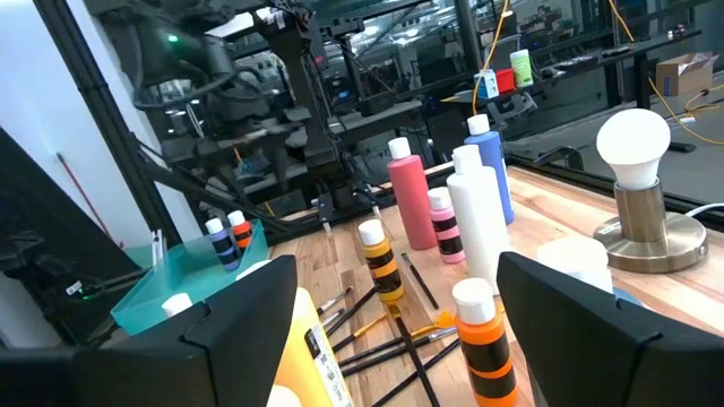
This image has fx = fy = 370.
width (the pink bottle @ column 405, row 171):
45 mm
the orange-and-black striped bottle @ column 479, row 320 vs the teal bin farther:
the teal bin
longest extent of the pink bottle @ column 405, row 171:
169 mm
the pink bottle @ column 405, row 171 camera depth:
512 mm
